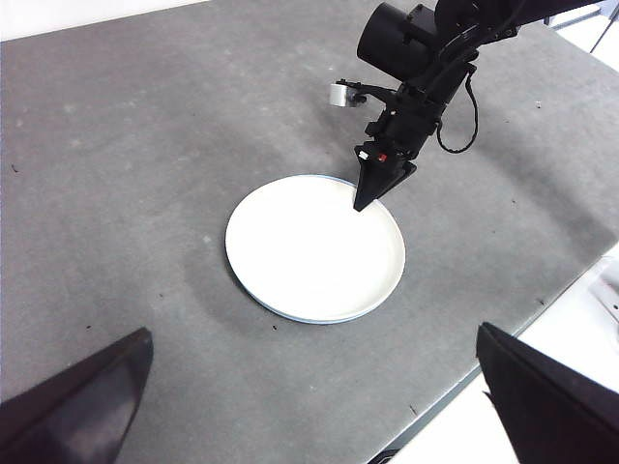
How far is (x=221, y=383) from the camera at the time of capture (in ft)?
1.37

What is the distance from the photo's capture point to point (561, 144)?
720mm

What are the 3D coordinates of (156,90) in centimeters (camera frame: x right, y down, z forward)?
(-24.0, -21.2, 65.9)

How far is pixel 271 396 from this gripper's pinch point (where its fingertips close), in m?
0.32

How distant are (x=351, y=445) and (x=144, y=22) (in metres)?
0.74

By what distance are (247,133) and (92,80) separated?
0.25 metres

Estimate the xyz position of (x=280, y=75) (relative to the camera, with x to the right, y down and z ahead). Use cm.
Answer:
(-5.9, -25.9, 72.6)

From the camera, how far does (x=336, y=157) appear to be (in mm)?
628

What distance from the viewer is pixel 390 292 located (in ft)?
1.57

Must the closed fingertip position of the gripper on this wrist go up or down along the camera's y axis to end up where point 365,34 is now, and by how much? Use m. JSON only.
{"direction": "up", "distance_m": 0.231}

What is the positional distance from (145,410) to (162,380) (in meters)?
0.03

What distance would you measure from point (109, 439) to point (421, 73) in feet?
1.42

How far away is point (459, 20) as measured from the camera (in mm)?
409

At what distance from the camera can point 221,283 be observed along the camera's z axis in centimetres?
48.1

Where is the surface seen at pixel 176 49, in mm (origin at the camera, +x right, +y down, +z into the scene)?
(-231, -301, 727)

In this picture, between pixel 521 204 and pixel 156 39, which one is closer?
pixel 521 204

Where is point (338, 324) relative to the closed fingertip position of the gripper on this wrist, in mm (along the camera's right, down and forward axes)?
(23, 69, 348)

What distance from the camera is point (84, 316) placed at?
43.7 centimetres

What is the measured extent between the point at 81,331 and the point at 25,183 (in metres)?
0.22

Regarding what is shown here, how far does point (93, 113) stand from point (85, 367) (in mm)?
607

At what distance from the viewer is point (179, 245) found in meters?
0.50

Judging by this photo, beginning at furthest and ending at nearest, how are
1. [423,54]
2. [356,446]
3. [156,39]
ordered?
[156,39], [423,54], [356,446]

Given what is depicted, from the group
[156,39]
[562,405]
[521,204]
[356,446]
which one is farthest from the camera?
[156,39]

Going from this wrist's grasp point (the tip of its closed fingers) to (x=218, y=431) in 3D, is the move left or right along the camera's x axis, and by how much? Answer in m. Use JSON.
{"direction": "left", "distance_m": 0.089}

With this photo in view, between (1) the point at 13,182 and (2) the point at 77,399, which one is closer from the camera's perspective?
(2) the point at 77,399

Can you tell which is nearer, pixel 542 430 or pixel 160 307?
pixel 542 430

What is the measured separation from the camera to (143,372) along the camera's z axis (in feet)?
0.38
